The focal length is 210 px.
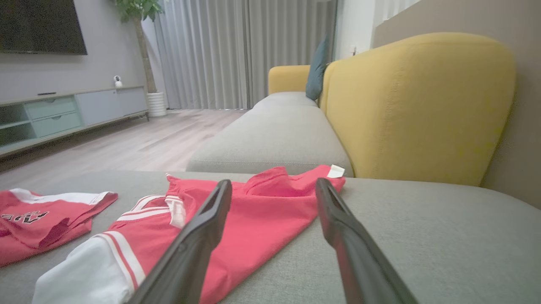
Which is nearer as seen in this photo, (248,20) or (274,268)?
(274,268)

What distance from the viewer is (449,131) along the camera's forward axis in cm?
48.0

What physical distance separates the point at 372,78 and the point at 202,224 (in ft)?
2.10

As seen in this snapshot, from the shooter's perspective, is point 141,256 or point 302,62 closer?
point 141,256

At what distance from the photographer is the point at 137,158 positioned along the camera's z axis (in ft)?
5.42

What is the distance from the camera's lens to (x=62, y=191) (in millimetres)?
443

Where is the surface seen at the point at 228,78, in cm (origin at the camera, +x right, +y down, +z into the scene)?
(-73.4, -159.2, 364.0)

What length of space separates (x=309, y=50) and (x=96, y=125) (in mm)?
3076

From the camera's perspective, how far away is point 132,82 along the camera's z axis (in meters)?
3.06

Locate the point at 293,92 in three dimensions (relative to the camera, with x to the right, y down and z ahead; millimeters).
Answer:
(291, -962, 2606)

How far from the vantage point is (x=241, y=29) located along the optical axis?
3.31 metres

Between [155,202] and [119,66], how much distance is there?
3.46 metres

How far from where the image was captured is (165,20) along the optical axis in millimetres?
3415

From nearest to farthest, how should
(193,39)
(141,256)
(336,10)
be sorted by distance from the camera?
(141,256) < (336,10) < (193,39)

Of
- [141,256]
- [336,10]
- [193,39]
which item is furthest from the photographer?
[193,39]

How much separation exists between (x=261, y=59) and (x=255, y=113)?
8.743ft

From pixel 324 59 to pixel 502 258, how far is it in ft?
5.81

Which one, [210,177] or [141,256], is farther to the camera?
[210,177]

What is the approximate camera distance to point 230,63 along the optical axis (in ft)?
11.58

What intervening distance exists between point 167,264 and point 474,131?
0.67 meters

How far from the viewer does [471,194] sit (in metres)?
0.39

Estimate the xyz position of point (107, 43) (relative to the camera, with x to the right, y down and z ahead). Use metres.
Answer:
(-2.116, -1.632, 2.615)

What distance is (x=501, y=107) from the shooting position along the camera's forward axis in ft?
1.47
